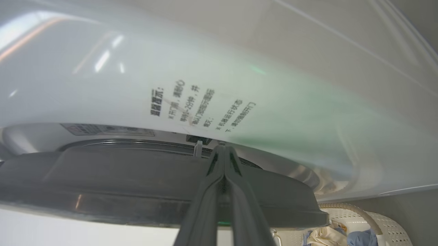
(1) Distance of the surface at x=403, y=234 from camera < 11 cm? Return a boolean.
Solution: false
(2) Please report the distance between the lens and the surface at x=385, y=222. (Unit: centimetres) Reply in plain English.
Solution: The surface at x=385, y=222 sits 27.8 cm from the camera.
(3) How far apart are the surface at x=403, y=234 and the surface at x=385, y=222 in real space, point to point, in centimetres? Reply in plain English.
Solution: Straight-line distance, the surface at x=403, y=234 to the surface at x=385, y=222: 2.9 cm.
